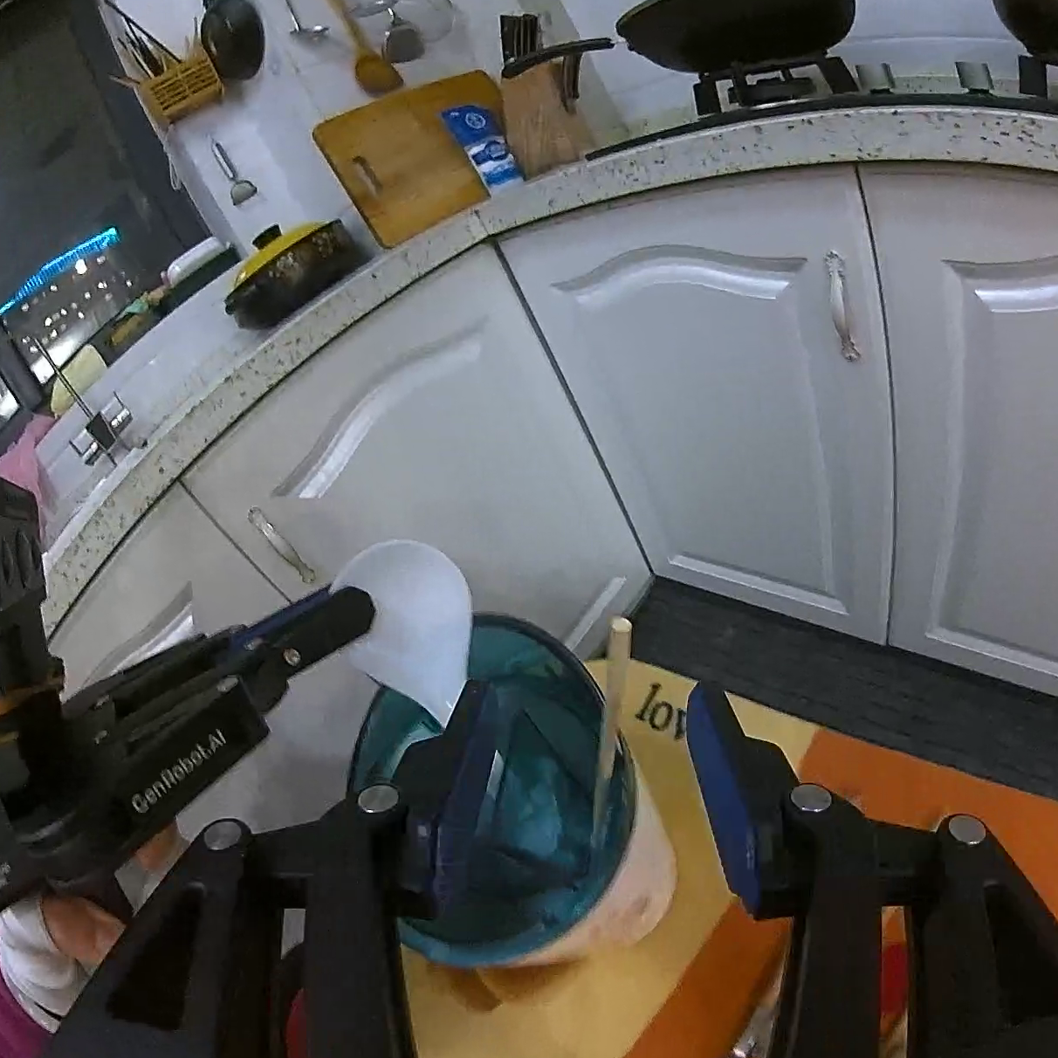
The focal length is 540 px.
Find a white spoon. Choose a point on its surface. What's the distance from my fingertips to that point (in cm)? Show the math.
Where the fingertips would meet: at (588, 709), depth ≈ 12.9 cm
White spoon: at (414, 630), depth ≈ 19.6 cm
Ahead = object depth − fingertip depth = 19.6 − 12.9 = 6.7 cm
Right of the fingertips ≈ -6.5 cm
Down from the fingertips ≈ -1.0 cm
Distance = √(ahead² + right² + down²) = √(6.7² + (-6.5)² + (-1.0)²) = 9.4 cm
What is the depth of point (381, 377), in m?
0.540
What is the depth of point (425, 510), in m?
0.630
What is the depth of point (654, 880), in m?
0.187
